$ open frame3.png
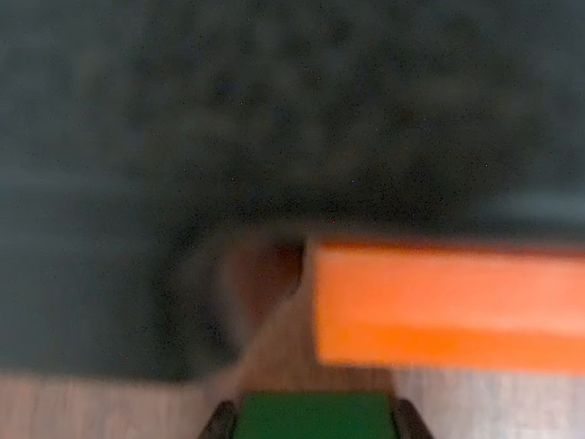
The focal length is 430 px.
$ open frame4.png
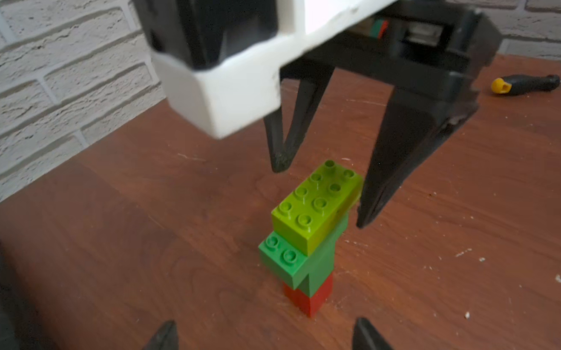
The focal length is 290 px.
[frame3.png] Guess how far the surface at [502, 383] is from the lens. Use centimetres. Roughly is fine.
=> around 10cm
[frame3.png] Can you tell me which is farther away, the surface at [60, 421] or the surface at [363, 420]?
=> the surface at [60, 421]
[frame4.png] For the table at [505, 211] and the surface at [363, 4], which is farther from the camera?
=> the table at [505, 211]
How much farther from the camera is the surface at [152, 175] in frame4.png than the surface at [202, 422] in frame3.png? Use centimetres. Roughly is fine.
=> 30cm
